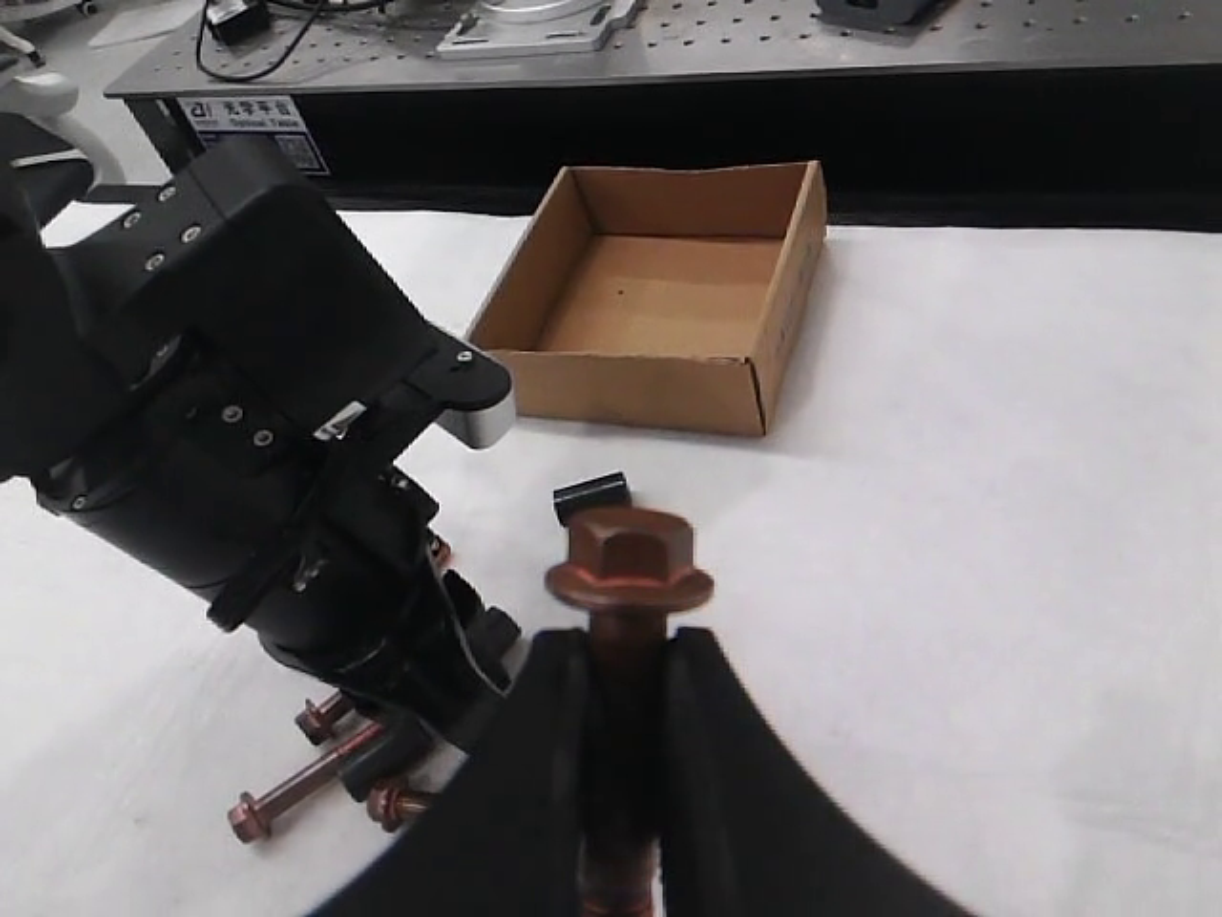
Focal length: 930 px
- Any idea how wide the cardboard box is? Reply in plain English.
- 6 inches or so.
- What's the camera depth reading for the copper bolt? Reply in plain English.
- Around 4 inches.
